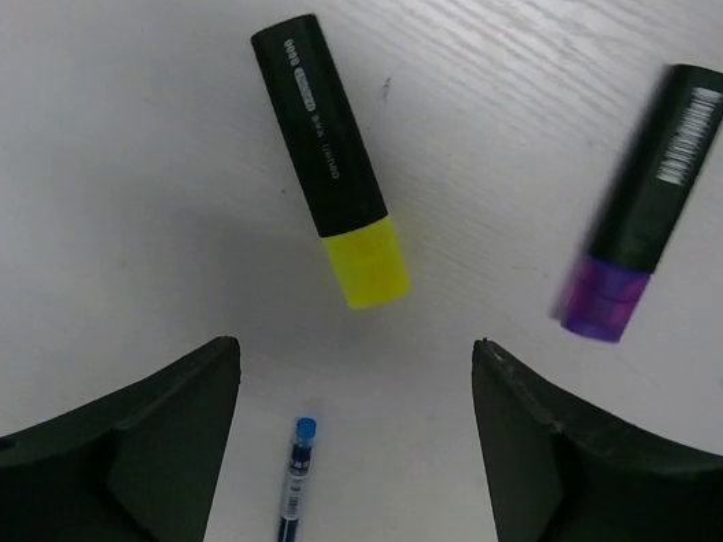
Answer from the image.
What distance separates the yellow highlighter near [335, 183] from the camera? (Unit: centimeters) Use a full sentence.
Seen from the camera, the yellow highlighter near [335, 183] lies at a depth of 19.5 cm.
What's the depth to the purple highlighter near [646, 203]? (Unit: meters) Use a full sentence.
From where the picture was taken, the purple highlighter near [646, 203] is about 0.196 m away.
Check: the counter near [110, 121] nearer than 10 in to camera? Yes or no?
Yes
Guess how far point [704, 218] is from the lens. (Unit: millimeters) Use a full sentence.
The range from the camera to point [704, 218] is 213 mm.
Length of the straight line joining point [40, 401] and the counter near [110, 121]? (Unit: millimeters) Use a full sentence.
The segment joining point [40, 401] and the counter near [110, 121] has a length of 141 mm.
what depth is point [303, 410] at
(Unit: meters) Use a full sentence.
The camera is separated from point [303, 410] by 0.253 m.
